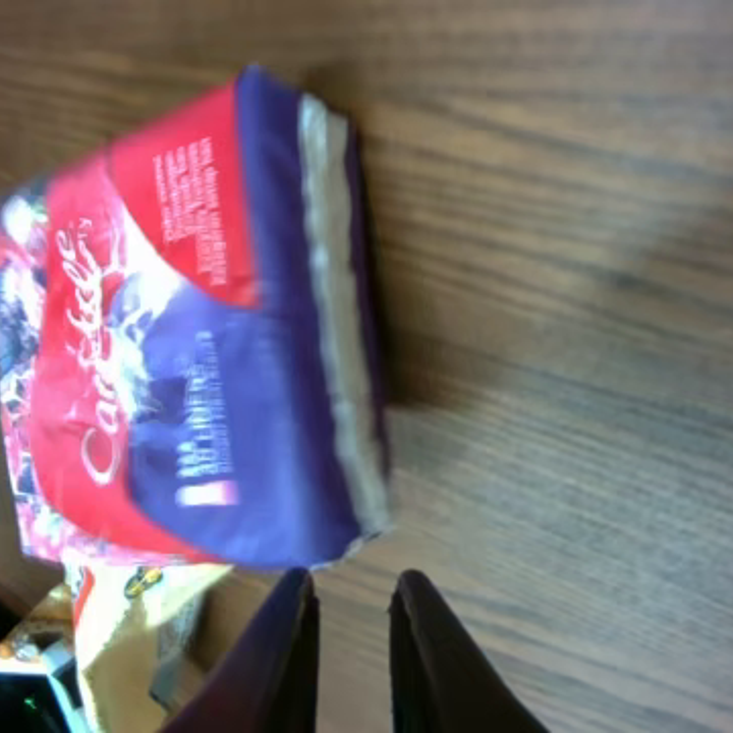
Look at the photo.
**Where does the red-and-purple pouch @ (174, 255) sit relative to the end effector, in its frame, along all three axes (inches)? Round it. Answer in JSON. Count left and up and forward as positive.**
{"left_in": 2, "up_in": 1, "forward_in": 4}

